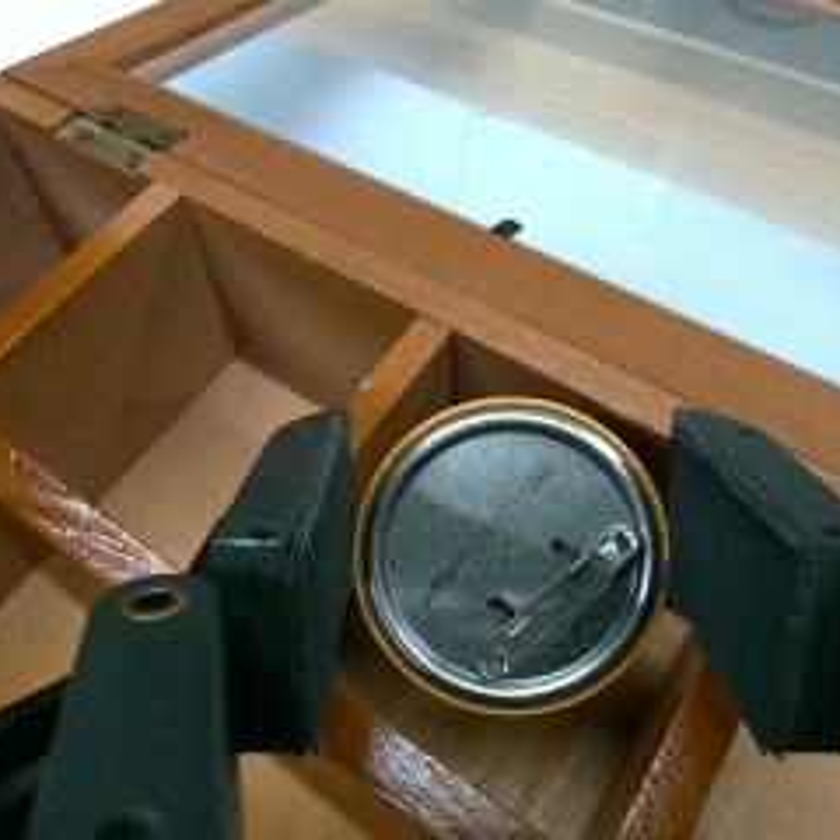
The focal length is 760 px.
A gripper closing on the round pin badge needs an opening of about 1.5 inches.
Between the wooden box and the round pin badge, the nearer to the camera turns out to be the round pin badge.
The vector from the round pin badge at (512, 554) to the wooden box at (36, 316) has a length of 3.8 inches.
